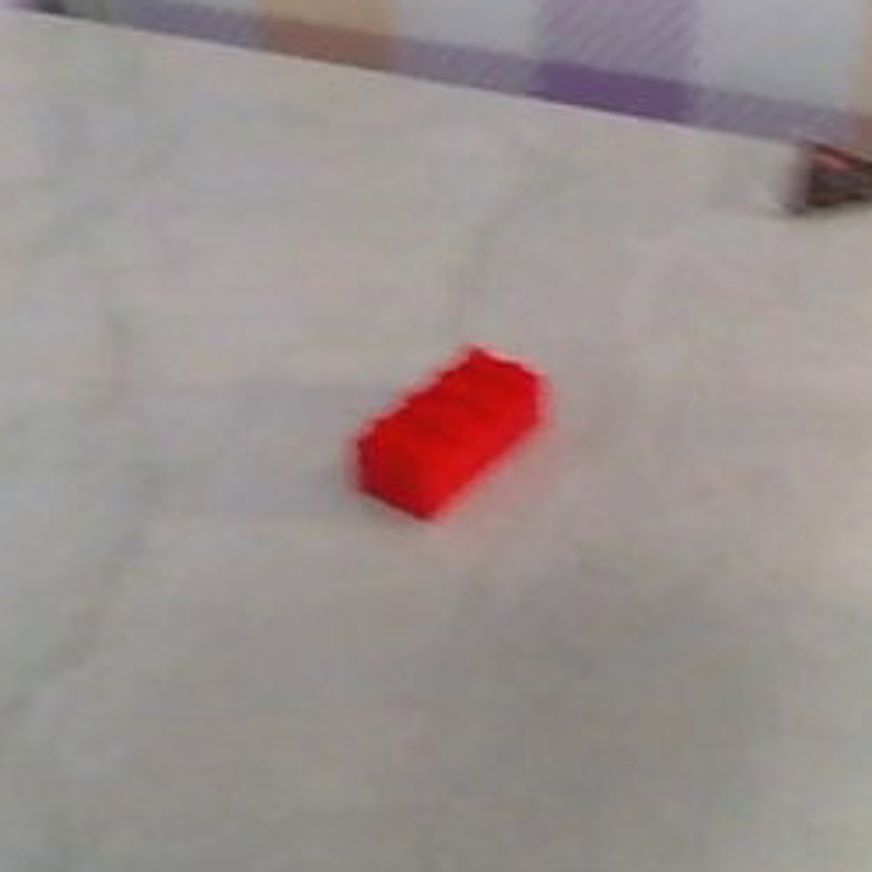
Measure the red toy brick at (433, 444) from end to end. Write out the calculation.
Real size ≈ 6.5 cm
Endpoints: (374, 495), (523, 368)
Size in the image = √((523 - 374)² + (495 - 368)²) = 196 px
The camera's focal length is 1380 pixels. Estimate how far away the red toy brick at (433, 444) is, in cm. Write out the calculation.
Depth = focal length · real size / size in the image = 1380 · 6.5 / 196 = 45.8 cm
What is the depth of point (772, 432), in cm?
46.9
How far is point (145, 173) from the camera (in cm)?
60.3
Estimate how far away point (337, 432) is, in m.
0.462
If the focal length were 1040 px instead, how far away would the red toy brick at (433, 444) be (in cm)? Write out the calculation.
Depth = focal length · real size / size in the image = 1040 · 6.5 / 196 = 34.5 cm
